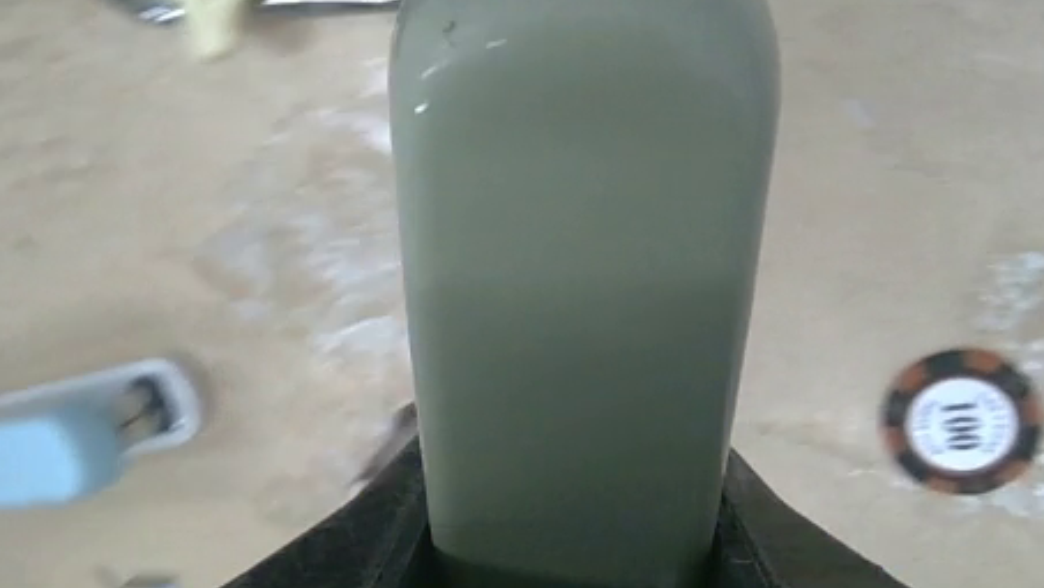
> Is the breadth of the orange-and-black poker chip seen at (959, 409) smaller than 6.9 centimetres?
Yep.
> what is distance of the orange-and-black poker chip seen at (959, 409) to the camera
Maybe 26.0 centimetres.
